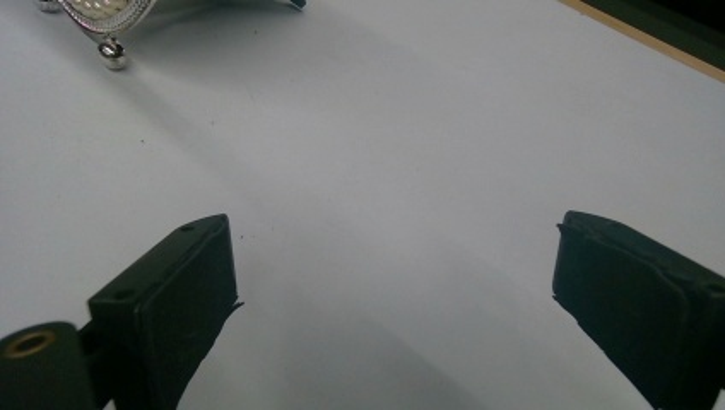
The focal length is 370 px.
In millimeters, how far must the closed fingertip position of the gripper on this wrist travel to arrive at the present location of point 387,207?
48

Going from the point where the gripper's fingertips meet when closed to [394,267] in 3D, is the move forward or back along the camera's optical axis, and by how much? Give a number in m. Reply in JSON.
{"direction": "forward", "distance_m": 0.031}

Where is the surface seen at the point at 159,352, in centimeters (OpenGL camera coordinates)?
(-3.3, -2.4, -6.1)

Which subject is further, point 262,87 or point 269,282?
point 262,87

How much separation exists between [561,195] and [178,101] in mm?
193

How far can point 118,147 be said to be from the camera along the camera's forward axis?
0.486 feet

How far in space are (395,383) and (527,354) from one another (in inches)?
2.05

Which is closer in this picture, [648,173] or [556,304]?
[556,304]

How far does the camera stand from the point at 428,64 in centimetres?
23.5

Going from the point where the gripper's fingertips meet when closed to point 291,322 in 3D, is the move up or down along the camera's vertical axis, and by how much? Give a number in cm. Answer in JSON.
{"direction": "down", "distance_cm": 3.2}

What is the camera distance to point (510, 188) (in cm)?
18.4

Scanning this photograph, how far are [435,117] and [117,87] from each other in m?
0.156

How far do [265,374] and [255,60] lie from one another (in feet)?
0.519

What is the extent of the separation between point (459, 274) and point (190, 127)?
130 millimetres

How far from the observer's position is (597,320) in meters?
0.080

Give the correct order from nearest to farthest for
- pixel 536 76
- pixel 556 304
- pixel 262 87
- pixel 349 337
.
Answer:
1. pixel 349 337
2. pixel 556 304
3. pixel 262 87
4. pixel 536 76

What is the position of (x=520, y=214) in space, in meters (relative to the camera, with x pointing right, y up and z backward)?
(0.075, -0.005, -0.176)

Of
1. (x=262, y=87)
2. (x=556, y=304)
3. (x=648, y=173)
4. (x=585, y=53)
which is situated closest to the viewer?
(x=556, y=304)

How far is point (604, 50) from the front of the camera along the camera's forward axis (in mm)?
307

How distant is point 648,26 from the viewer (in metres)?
1.413

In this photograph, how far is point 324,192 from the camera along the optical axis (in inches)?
6.19

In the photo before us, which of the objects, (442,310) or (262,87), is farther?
(262,87)

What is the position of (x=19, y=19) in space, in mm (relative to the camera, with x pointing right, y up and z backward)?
(-165, 89, -179)

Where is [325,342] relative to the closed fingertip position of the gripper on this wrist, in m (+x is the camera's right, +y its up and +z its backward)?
(-0.021, -0.039, -0.009)

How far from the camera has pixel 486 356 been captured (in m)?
0.131

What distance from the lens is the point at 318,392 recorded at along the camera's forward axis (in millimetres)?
112
